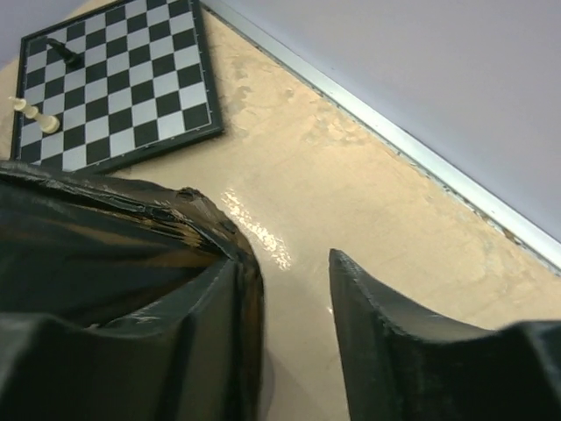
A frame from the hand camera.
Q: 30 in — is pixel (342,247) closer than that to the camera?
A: Yep.
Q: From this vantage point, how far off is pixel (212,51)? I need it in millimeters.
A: About 503 mm from the camera.
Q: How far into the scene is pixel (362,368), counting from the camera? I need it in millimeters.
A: Depth: 93 mm.
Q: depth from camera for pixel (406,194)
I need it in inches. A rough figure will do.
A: That's 15 in.
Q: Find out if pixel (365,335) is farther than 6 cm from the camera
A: Yep.
